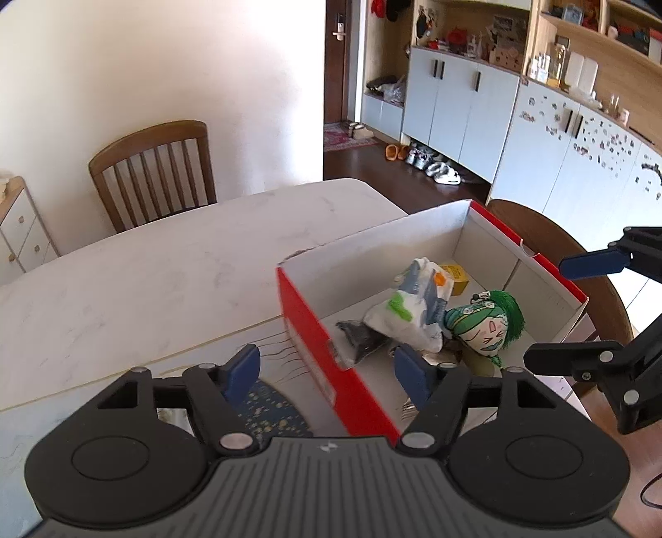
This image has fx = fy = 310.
Camera-to-point at (80, 356) range? Tell me briefly.
Depth: 314 mm.
Give a pixel on a green-haired doll, and its distance along the optical axis in mm.
(484, 327), 293 mm
From the camera, how far is the point at (427, 99)? Tell me briefly.
The depth is 2063 mm.
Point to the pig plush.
I don't see the pig plush anywhere in the frame.
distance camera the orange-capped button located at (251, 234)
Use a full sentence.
This image doesn't seem to have an orange-capped button in it.
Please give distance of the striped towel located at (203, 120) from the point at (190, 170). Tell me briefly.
I don't see any striped towel in this image.
What distance separates the white printed pouch located at (409, 306) from the camera? Tell me briefly.
Around 285 mm.
